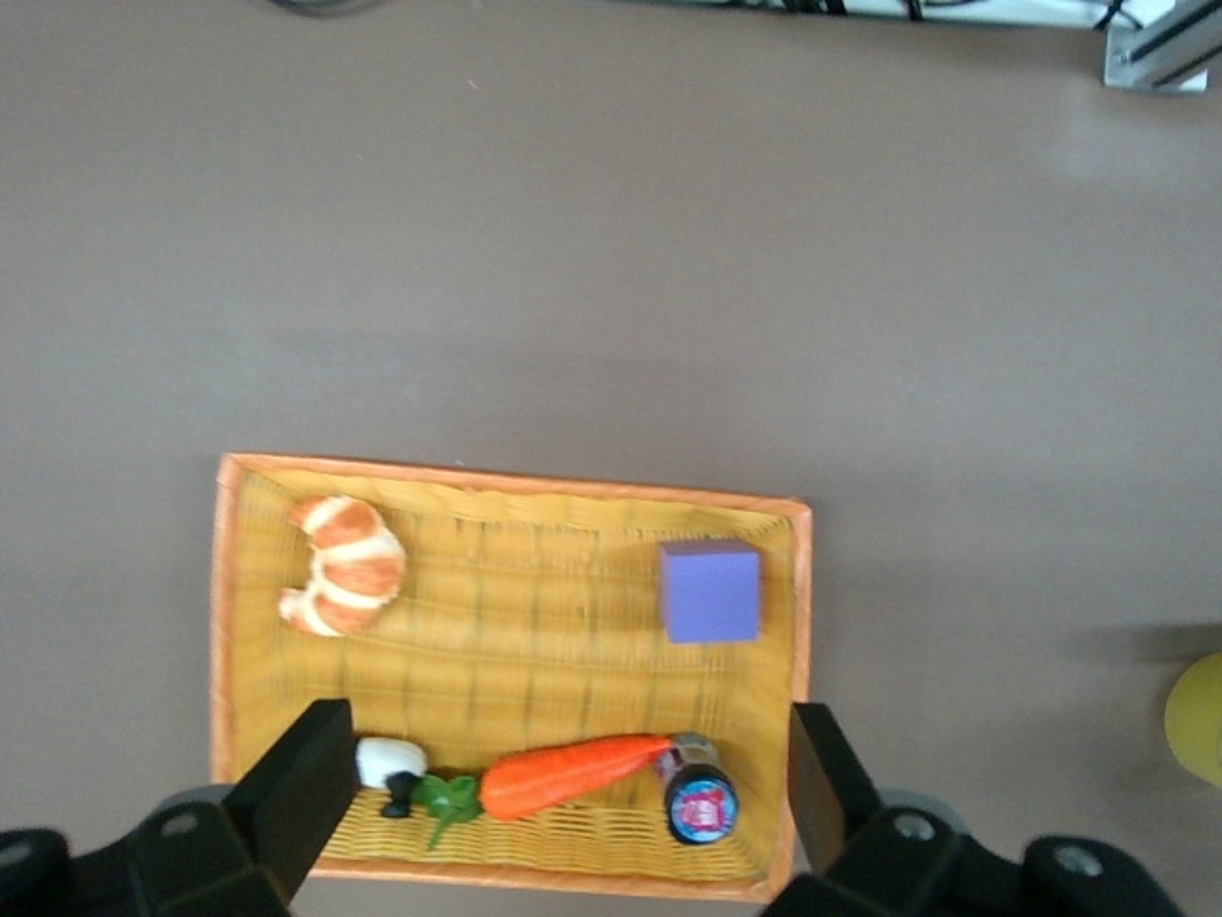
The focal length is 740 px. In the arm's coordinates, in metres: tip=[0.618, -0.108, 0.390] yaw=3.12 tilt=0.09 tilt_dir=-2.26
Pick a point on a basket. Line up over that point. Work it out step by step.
Basket: at (520, 639)
Going straight down, the gripper lands at: (576, 539)
Offset right in the image ≈ -0.044 m
Offset up in the image ≈ -0.074 m
Image right, in the arm's axes = (cos(yaw), sin(yaw)) = (cos(3.12), sin(3.12)) = (-1.000, 0.022)
Image up, in the arm's axes = (-sin(yaw), cos(yaw)) = (-0.022, -1.000)
Move = offset right * image right + offset up * image up = -0.044 * (-1.000, 0.022) + (-0.074) * (-0.022, -1.000) = (0.046, 0.073) m
Target = tip + move = (0.618, -0.108) + (0.046, 0.073) = (0.664, -0.035) m
Distance to move = sqrt(0.046^2 + 0.073^2) = 0.086 m
Lined up to begin with (within 0.02 m)? 0.086 >= 0.02, so no
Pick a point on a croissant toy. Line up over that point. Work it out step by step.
Croissant toy: at (358, 562)
Going straight down, the gripper lands at: (576, 539)
Offset right in the image ≈ -0.149 m
Offset up in the image ≈ -0.006 m
Image right, in the arm's axes = (cos(yaw), sin(yaw)) = (cos(3.12), sin(3.12)) = (-1.000, 0.022)
Image up, in the arm's axes = (-sin(yaw), cos(yaw)) = (-0.022, -1.000)
Move = offset right * image right + offset up * image up = -0.149 * (-1.000, 0.022) + (-0.006) * (-0.022, -1.000) = (0.149, 0.003) m
Target = tip + move = (0.618, -0.108) + (0.149, 0.003) = (0.767, -0.105) m
Distance to move = sqrt(0.149^2 + 0.003^2) = 0.149 m
Lined up to begin with (within 0.02 m)? 0.149 >= 0.02, so no
